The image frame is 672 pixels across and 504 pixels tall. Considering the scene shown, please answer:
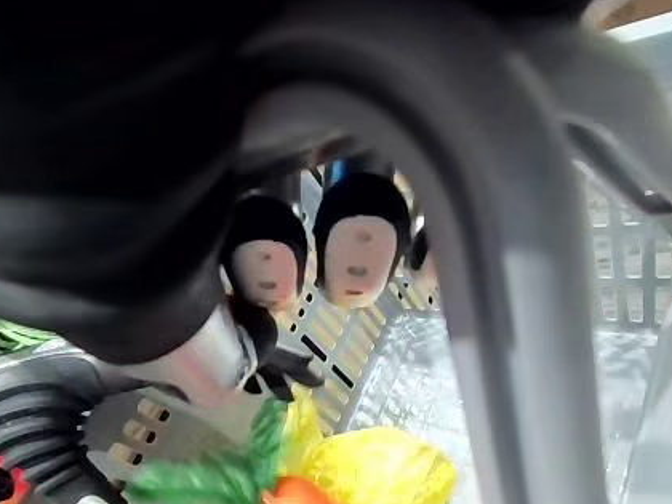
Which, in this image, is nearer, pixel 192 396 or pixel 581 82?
pixel 581 82

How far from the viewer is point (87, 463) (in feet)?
0.678

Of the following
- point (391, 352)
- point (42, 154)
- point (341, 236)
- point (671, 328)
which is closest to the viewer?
point (42, 154)

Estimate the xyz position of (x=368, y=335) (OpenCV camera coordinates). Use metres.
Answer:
(0.028, 0.072, 0.417)

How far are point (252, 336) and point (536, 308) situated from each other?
7.4cm

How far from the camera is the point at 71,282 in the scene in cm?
6.3

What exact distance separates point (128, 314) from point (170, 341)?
1.3cm

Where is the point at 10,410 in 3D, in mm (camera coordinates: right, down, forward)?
(-147, 71, 195)

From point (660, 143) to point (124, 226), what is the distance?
8.4 cm

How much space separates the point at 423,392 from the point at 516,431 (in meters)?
0.333

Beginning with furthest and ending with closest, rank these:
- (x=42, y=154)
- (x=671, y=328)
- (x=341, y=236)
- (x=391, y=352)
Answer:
(x=391, y=352), (x=671, y=328), (x=341, y=236), (x=42, y=154)

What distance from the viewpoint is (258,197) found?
0.348ft

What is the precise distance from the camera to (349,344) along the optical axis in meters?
0.398

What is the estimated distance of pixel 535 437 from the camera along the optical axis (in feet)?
0.204

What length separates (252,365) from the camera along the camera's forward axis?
0.381 feet

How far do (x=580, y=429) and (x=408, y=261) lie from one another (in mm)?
61

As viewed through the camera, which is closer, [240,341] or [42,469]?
[240,341]

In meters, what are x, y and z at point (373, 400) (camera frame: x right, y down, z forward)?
(0.031, 0.123, 0.392)

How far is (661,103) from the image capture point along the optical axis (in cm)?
8.0

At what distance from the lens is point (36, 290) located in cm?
6.3

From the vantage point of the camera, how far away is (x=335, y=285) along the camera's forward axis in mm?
113

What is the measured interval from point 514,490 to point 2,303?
7.7cm

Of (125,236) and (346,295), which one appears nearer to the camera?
(125,236)
